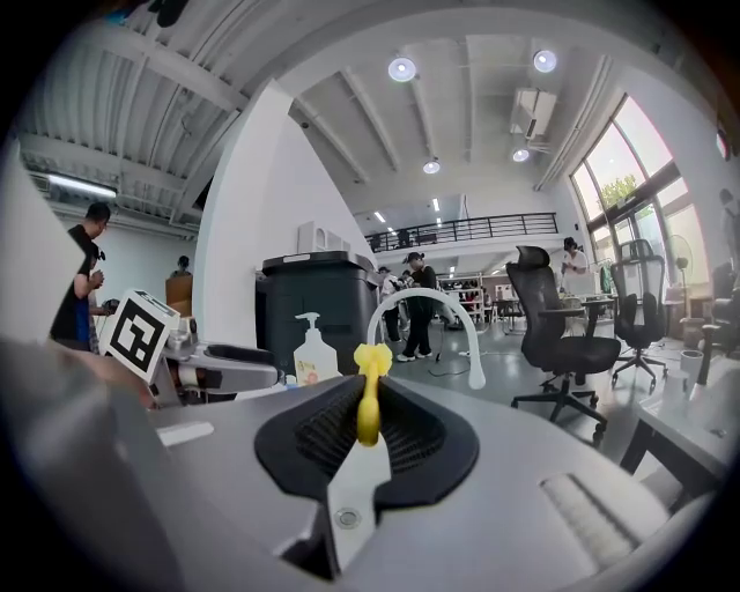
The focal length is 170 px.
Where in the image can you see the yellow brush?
(372, 360)

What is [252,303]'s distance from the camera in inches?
27.69

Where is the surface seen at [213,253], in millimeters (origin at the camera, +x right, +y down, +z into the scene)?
(-639, -142, 537)

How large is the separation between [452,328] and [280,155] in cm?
509.7

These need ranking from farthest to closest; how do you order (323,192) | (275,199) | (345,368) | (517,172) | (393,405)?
(517,172) > (323,192) > (275,199) > (345,368) > (393,405)

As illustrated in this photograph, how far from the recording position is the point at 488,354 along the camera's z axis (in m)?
2.170

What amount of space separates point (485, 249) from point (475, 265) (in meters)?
0.795

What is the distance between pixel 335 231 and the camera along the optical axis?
285.8 cm

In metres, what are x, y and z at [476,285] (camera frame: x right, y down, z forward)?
(3.209, -0.143, 4.989)

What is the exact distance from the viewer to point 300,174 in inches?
83.80

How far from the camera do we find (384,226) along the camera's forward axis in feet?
21.628

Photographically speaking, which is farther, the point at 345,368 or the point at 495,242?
the point at 495,242

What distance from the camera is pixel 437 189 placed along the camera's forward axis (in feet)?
16.711

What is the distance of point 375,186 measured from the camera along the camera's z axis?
5809mm

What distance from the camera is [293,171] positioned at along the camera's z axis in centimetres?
199.8

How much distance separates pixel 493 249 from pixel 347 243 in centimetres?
440.5

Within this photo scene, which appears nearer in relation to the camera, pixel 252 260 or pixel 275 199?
pixel 252 260

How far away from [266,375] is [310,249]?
2094 millimetres
